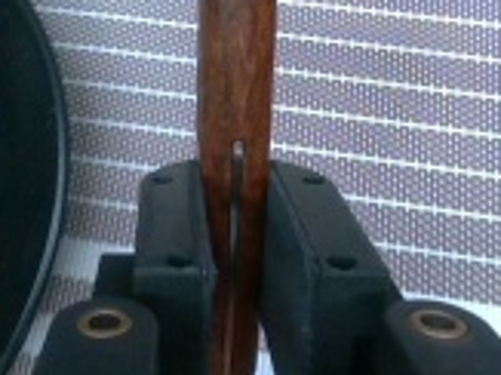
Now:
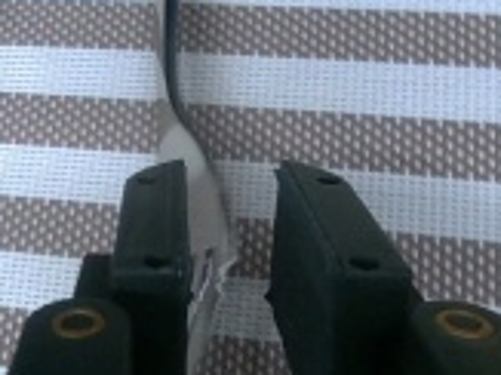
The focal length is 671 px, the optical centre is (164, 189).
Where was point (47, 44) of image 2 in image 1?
out of view
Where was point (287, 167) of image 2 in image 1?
on the gripper
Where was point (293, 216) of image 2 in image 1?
on the gripper
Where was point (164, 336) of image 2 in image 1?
on the gripper
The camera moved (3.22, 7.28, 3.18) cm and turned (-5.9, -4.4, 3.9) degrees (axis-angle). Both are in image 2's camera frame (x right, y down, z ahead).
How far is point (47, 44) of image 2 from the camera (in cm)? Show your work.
Match in image 1: out of view, so can't triangulate
Depth by eye ≈ 14.5 cm
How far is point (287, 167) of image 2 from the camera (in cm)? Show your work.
Match in image 1: it moves with the camera, so can't triangulate
Depth by eye ≈ 9.7 cm
